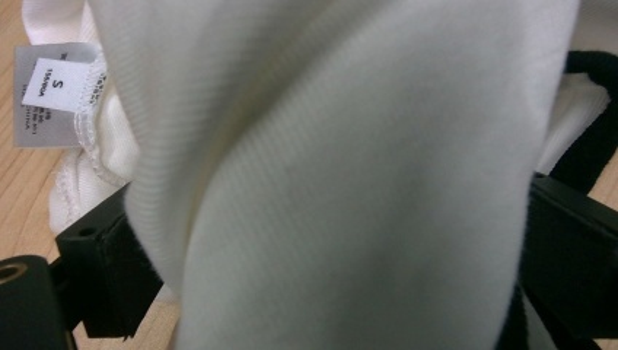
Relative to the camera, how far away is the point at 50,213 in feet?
0.358

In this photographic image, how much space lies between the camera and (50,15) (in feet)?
0.396

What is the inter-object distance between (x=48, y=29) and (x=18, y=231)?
3.02 inches

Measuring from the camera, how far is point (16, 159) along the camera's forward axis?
11.7 cm

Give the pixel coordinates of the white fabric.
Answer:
(350, 159)

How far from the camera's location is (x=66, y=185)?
0.328 feet

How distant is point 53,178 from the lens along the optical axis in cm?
11.4

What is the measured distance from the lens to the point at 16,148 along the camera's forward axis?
118 millimetres

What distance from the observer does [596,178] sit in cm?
9.4

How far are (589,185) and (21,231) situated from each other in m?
0.186

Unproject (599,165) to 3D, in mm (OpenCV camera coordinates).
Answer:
(88, -3, 94)

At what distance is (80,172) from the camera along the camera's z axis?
98 millimetres

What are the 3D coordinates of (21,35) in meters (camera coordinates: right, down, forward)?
(-0.120, -0.058, 0.131)
